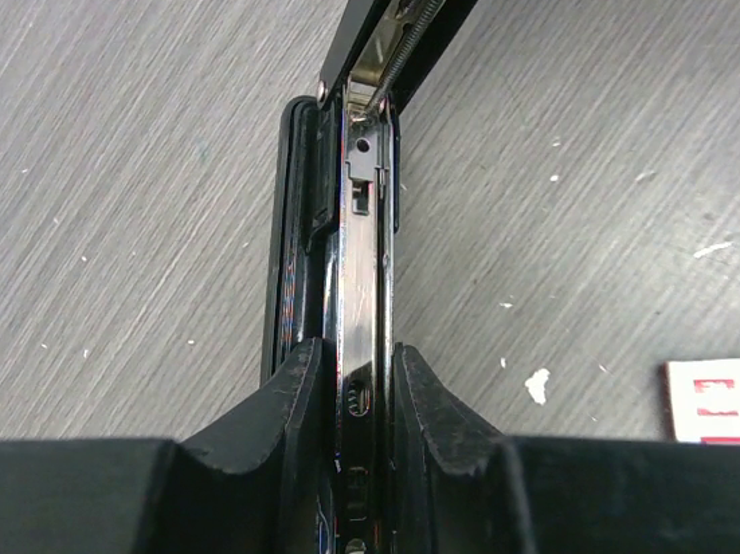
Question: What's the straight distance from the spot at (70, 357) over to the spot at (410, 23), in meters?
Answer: 0.195 meters

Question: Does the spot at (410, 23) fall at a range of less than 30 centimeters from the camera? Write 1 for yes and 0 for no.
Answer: 1

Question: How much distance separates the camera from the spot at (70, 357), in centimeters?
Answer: 22.5 centimeters

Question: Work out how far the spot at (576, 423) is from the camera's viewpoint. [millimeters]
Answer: 159 millimeters

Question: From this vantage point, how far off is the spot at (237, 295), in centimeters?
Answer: 20.4 centimeters

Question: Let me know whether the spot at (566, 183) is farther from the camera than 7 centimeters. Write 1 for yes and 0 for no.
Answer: 1

